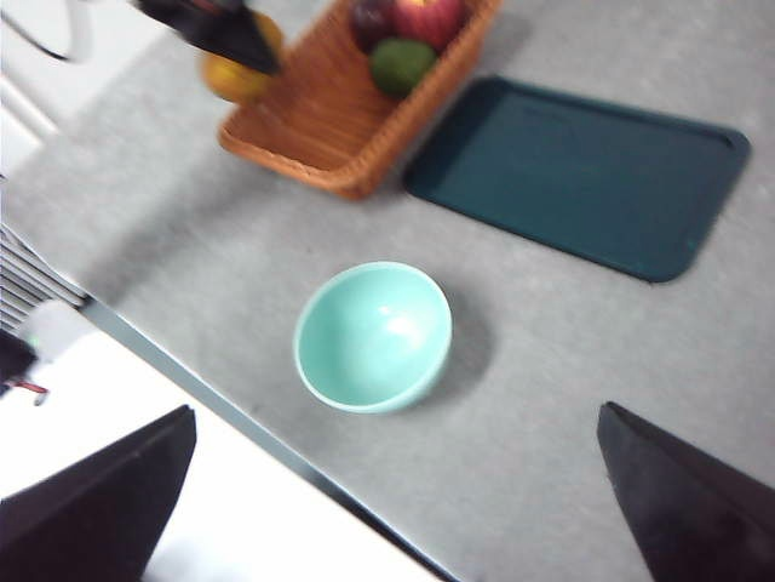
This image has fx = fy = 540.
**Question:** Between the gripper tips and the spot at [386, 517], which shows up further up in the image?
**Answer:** the gripper tips

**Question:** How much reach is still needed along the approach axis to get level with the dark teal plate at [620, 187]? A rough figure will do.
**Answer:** 360 mm

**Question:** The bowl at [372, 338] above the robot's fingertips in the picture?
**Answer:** yes

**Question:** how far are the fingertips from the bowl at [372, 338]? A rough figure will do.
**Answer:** 331 mm

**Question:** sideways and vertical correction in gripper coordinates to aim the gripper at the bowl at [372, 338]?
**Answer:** left 21 mm, down 130 mm

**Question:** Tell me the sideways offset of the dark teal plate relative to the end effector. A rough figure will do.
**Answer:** right 189 mm

